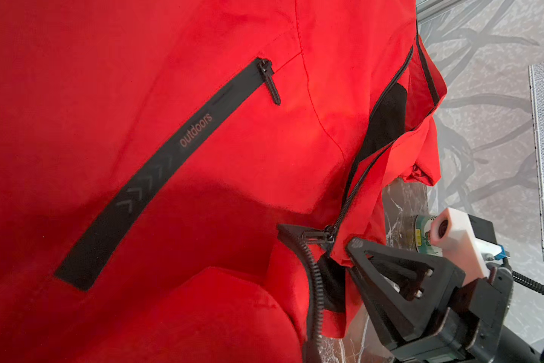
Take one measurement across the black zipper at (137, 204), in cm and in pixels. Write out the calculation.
Real span ≈ 17.5 cm
Edges: (61, 279), (273, 72)
Span in the image = sqrt((273 - 61)^2 + (279 - 72)^2) = 296 px
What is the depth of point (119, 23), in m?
0.118
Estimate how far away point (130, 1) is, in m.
0.121
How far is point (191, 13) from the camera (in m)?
0.146
